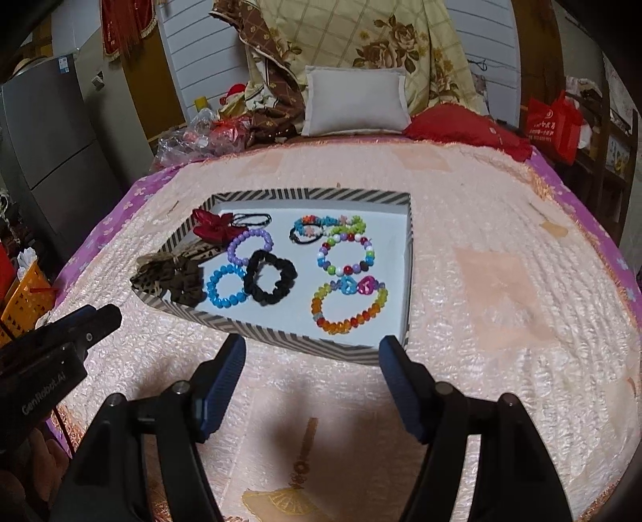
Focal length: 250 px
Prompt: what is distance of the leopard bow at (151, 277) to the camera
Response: 28.4 cm.

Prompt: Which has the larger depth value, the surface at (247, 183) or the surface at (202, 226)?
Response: The surface at (247, 183).

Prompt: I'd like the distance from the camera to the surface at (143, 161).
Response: 124.8 cm.

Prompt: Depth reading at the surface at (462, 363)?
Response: 17.4 cm.

